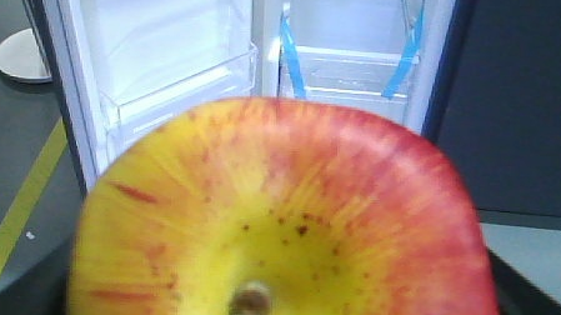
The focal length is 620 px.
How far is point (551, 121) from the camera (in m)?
1.244
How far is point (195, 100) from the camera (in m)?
1.085
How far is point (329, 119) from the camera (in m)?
0.098
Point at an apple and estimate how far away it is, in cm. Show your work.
Pixel: (281, 273)
Edges: (71, 266), (489, 266)
Apparent span = 489 - 71 = 418 px
True span ≈ 6.0 cm
Distance = focal length · true span / apparent span = 620 · 6.0 / 418 = 8.9 cm
